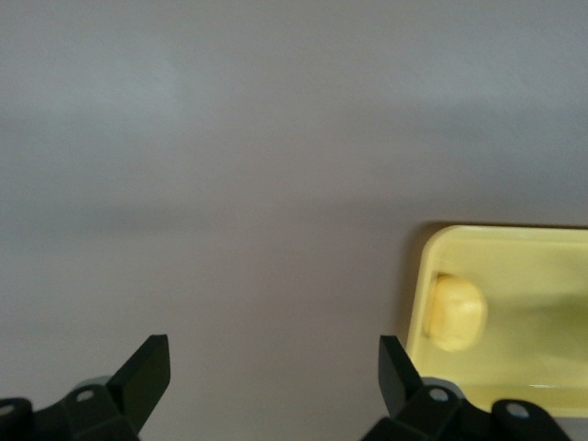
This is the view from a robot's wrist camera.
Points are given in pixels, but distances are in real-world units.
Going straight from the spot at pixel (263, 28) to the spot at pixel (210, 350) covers 38.9 centimetres.
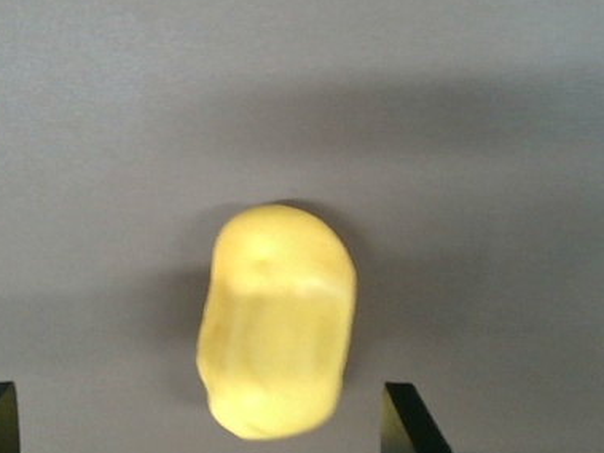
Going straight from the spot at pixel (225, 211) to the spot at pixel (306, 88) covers 6.1 centimetres.
